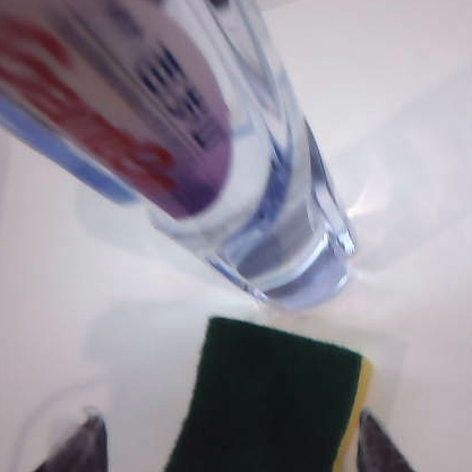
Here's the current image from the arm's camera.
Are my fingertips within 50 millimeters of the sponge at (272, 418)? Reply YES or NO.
NO.

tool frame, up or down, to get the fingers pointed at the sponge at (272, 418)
Down.

